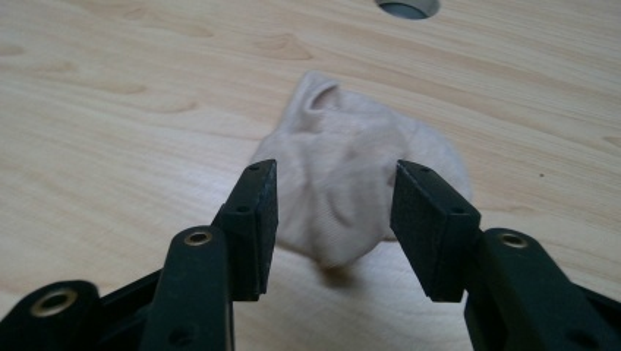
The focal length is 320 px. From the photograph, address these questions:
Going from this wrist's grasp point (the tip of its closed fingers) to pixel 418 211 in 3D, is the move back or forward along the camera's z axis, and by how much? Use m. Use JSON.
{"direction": "back", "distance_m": 0.028}

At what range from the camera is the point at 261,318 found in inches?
4.80

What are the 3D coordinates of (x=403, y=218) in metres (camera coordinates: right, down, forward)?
(0.028, 0.013, 0.094)

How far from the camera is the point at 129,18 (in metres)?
0.212

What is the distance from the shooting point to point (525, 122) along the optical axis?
0.181 m

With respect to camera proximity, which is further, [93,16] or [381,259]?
[93,16]

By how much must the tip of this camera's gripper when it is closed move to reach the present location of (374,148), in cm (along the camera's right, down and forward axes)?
(1.6, -1.7, 1.1)

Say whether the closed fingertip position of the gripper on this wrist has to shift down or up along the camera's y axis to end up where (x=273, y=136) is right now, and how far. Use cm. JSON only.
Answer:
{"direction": "up", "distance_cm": 2.5}

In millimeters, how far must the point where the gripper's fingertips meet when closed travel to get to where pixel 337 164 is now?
19

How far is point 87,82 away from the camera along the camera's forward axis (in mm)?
180

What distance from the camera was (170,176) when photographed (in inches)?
5.98

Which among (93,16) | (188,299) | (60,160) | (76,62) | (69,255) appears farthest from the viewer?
(93,16)

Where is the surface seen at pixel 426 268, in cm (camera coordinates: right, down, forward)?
(2.9, 2.3, 8.0)

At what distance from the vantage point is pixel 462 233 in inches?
2.84

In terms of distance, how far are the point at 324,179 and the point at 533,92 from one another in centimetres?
15.6

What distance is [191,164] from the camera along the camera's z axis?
0.510 ft

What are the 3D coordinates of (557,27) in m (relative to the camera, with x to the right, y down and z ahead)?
(0.180, -0.108, 0.230)

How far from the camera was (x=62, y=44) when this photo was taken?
195 mm

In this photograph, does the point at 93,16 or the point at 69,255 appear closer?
the point at 69,255

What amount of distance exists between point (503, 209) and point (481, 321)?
10.2 cm

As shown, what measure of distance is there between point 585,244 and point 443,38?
0.487 ft

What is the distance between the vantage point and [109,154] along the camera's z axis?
15.6cm

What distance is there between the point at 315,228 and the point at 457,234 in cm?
6.2

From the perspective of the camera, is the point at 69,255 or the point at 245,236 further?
the point at 69,255

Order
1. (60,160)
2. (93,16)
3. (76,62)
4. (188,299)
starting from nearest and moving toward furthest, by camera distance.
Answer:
(188,299)
(60,160)
(76,62)
(93,16)

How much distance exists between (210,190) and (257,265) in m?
0.082

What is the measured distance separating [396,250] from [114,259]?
11.8 centimetres
